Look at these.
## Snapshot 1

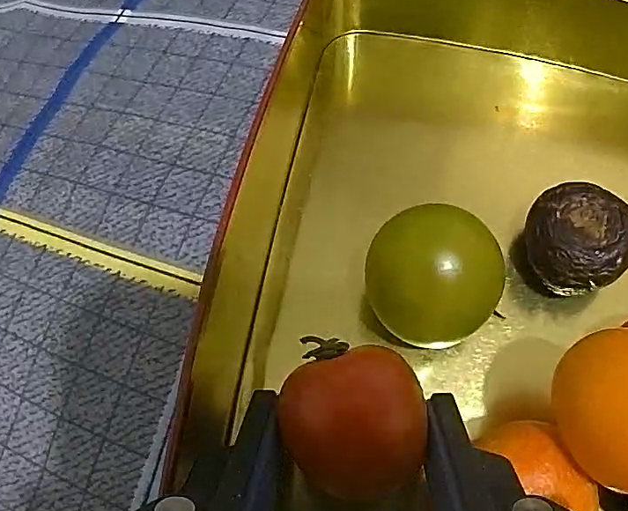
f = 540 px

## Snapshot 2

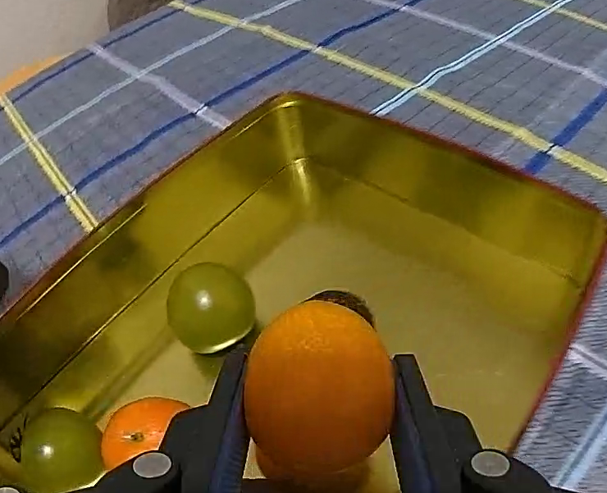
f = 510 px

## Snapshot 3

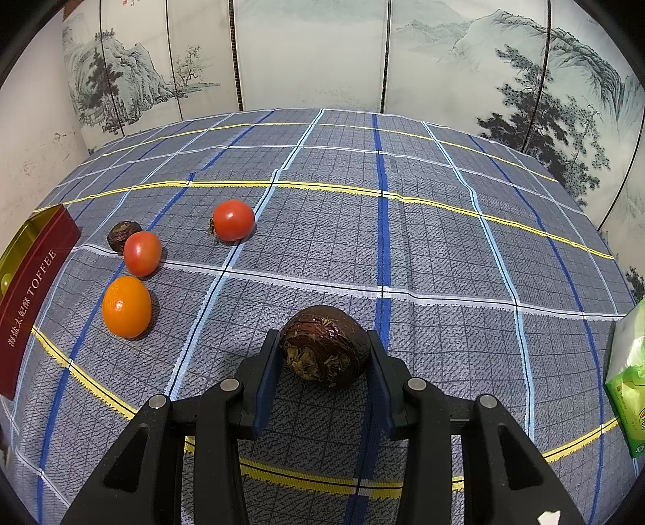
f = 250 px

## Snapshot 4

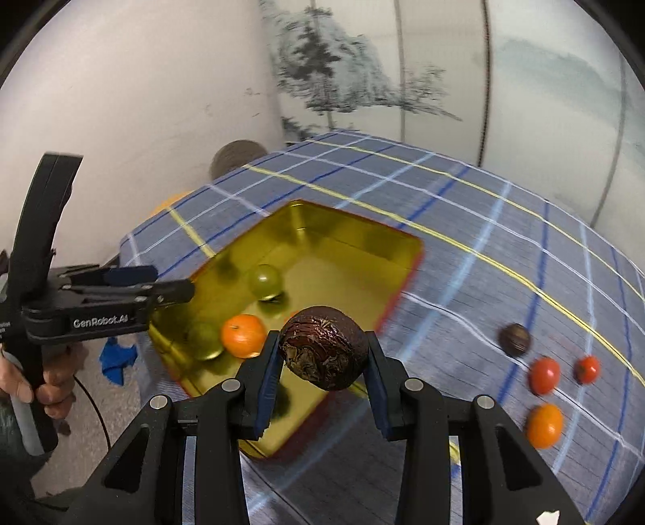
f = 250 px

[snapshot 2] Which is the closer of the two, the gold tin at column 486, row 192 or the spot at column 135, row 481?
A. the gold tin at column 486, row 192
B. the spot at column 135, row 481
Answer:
B. the spot at column 135, row 481
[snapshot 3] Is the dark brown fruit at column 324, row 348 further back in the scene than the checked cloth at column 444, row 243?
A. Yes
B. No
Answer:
B. No
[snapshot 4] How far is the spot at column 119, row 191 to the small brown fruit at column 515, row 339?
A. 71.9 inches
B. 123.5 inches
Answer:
A. 71.9 inches
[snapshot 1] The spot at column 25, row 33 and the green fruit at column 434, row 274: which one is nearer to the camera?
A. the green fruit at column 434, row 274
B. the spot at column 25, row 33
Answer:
A. the green fruit at column 434, row 274
